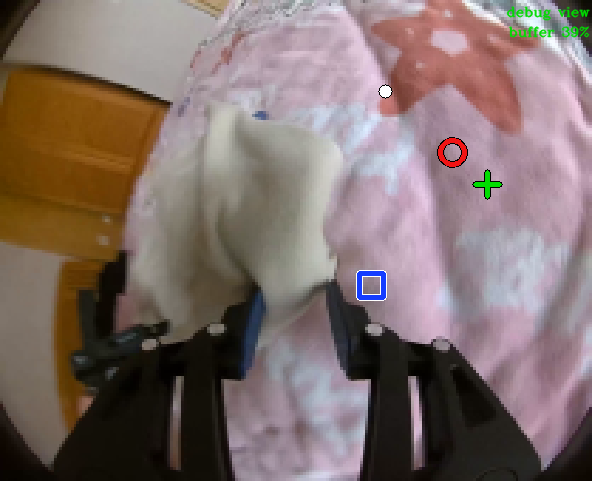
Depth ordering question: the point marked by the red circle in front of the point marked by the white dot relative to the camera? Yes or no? yes
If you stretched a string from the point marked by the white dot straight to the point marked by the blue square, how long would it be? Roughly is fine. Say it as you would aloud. fifteen centimetres
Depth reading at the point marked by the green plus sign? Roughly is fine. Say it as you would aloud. nine centimetres
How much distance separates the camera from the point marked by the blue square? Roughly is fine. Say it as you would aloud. thirteen centimetres
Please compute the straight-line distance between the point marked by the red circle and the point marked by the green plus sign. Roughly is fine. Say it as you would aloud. three centimetres
